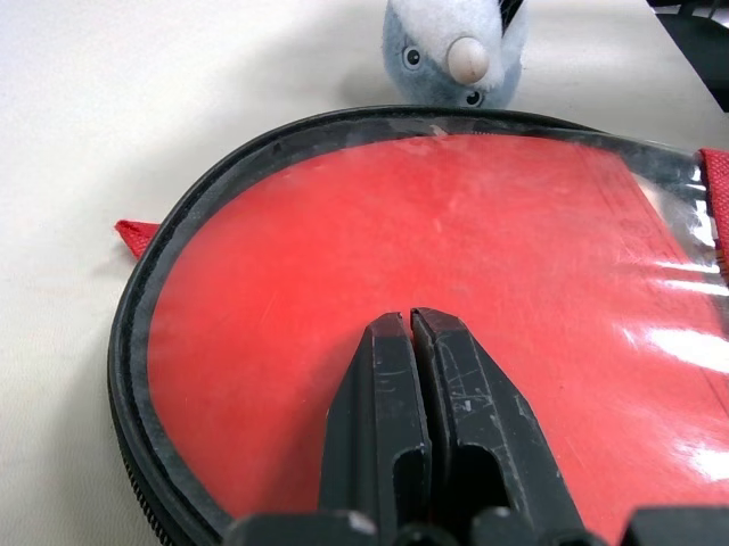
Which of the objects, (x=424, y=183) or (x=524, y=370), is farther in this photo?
(x=424, y=183)

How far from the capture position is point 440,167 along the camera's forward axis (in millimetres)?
159

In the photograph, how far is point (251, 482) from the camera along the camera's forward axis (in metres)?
0.08

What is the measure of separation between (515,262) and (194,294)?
3.50 inches

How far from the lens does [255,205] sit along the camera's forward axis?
141mm

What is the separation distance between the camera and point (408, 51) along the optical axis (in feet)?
0.63

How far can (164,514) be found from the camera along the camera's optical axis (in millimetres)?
75

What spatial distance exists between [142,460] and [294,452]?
2.8cm

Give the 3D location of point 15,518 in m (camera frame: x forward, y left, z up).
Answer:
(0.097, 0.078, -0.053)

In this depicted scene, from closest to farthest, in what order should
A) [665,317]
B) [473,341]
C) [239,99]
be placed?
1. [473,341]
2. [665,317]
3. [239,99]

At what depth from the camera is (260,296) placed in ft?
0.38

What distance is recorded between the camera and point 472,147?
16.8 cm

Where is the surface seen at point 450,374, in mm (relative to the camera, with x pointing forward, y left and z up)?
(70, -13, -15)

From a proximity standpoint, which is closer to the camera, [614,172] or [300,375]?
[300,375]

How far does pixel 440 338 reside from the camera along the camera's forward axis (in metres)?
0.08

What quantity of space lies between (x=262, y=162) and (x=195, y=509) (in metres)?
0.11

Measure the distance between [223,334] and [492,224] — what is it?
0.09 m

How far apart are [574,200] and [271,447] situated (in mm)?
123

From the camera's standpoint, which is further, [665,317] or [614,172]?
[614,172]

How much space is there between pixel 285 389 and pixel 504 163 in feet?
0.38

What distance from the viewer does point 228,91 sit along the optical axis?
0.24 meters

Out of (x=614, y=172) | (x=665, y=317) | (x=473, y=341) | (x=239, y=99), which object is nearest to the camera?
(x=473, y=341)

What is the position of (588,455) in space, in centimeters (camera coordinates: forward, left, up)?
(9.2, -4.6, -3.7)
